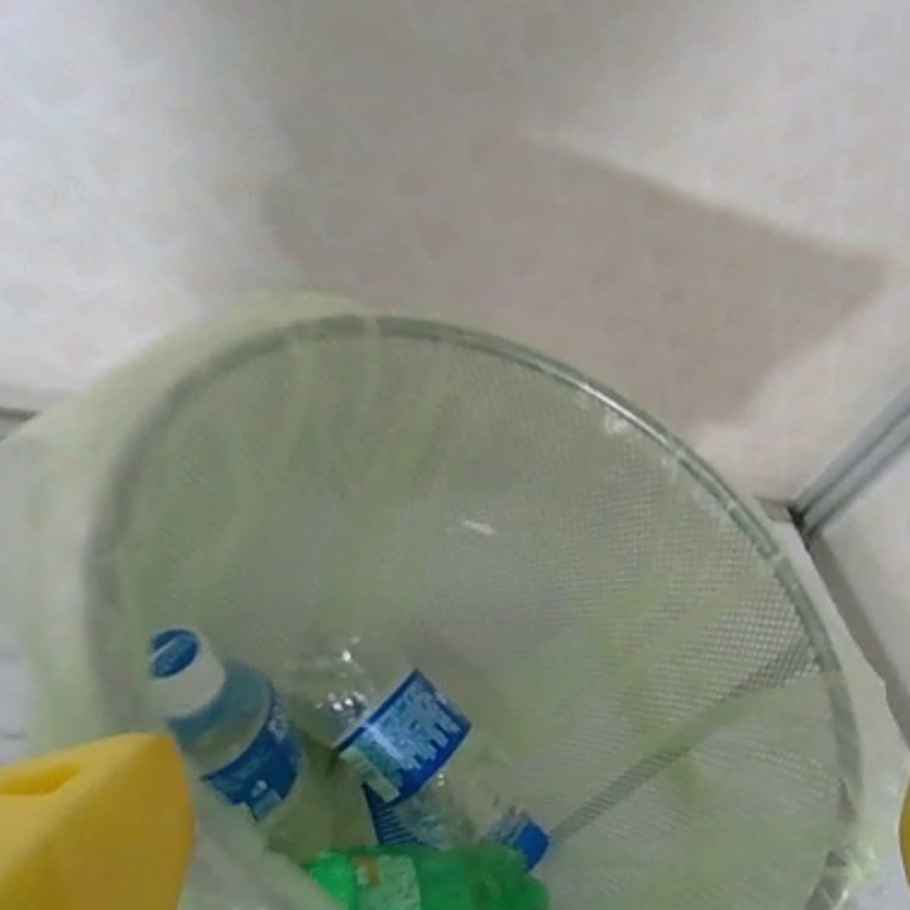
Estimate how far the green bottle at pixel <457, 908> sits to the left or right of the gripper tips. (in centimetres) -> The left/right gap between the gripper fingers and the green bottle at pixel <457, 908> measures 3.9 cm to the left.
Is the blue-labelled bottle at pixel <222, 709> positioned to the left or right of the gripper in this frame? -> Horizontally, the blue-labelled bottle at pixel <222, 709> is offset from the gripper to the left.
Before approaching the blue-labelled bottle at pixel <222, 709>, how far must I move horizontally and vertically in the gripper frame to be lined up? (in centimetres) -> The in-plane displacement from the gripper axis to the blue-labelled bottle at pixel <222, 709> amounts to 13.7 cm to the left and 19.9 cm down.
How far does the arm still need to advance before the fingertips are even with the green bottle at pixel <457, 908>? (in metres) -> In the gripper's forward direction, the gap from the tips to the green bottle at pixel <457, 908> measures 0.198 m.
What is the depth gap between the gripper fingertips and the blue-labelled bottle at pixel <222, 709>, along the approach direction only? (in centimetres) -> The gripper's remaining advance to be level with the blue-labelled bottle at pixel <222, 709> is 22.7 cm.
